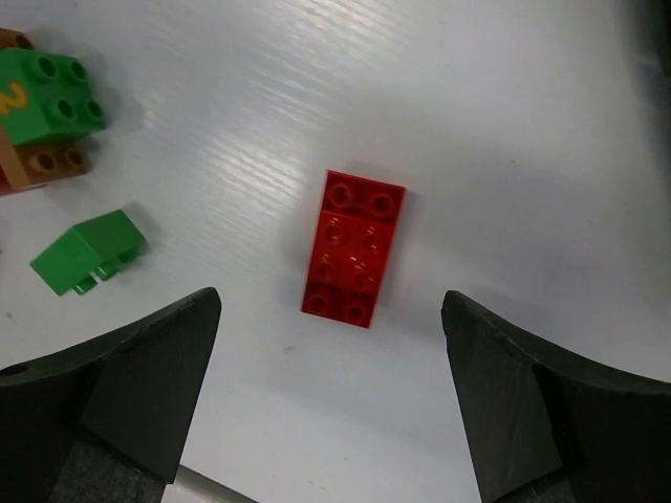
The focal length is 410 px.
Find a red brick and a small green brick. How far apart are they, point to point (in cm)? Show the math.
Red brick: pixel (352, 246), depth ≈ 17.0 cm
Small green brick: pixel (86, 252), depth ≈ 17.1 cm
Difference in the image plane ≈ 11.2 cm
Depth difference = 17.1 - 17.0 = 0.1 cm
Total distance = √(difference in the image plane² + depth difference²) = √(11.2² + 0.1²) = 11.2 cm
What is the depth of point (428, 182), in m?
0.172
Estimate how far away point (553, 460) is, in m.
0.071
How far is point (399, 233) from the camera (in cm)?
18.0
